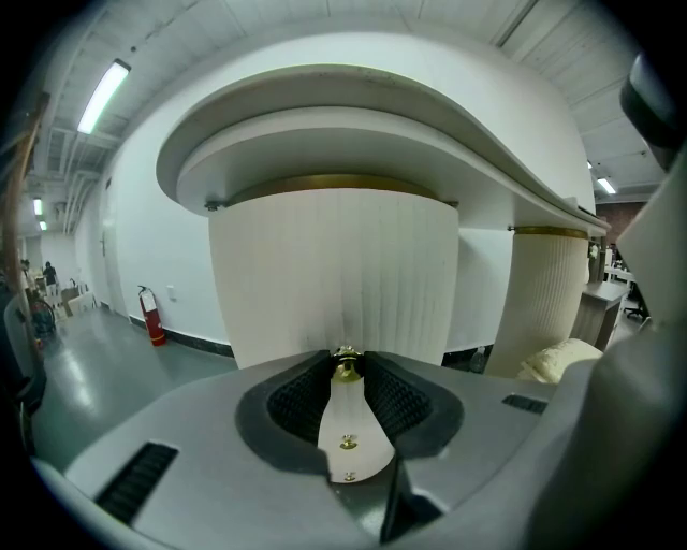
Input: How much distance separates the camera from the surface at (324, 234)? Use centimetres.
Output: Approximately 10.8 cm
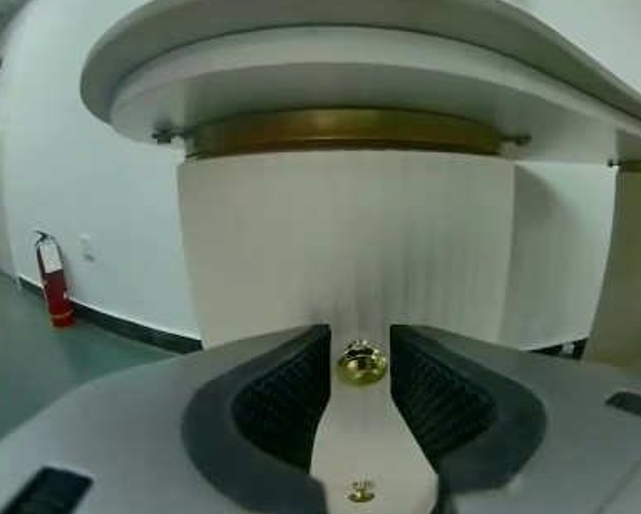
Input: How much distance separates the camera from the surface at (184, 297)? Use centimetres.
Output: Approximately 91.8 cm
